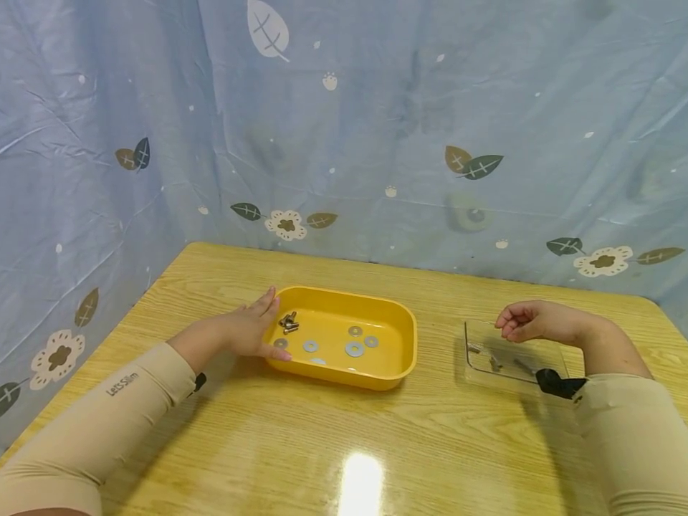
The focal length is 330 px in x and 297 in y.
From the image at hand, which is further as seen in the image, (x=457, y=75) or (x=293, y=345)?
(x=293, y=345)

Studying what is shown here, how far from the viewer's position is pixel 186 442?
42.8cm

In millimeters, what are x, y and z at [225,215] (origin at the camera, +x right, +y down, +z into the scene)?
(-260, -103, 711)

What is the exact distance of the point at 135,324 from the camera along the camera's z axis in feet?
1.881

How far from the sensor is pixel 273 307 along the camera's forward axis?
540 millimetres

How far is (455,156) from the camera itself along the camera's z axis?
56.0cm

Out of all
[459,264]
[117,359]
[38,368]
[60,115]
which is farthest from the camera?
[459,264]

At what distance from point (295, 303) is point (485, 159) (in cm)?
42.0

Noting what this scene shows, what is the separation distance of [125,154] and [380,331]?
0.545 metres

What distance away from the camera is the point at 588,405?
400 mm

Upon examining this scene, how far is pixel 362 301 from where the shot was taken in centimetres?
64.2

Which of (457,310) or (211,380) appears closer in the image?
(211,380)

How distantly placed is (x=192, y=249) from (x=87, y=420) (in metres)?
0.511

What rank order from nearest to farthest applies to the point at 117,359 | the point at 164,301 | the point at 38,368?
1. the point at 38,368
2. the point at 117,359
3. the point at 164,301

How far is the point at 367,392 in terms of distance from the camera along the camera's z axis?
50.9 cm

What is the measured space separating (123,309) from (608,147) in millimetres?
837

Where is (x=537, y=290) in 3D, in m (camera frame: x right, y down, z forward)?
(0.396, 0.075, 0.726)

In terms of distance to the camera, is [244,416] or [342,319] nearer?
[244,416]

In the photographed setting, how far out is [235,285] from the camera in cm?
67.5

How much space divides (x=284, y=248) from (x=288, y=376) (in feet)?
1.133

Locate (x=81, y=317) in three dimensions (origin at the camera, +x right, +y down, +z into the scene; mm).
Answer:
(-399, 100, 475)

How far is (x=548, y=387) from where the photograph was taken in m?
0.465

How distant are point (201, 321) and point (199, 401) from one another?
0.533ft
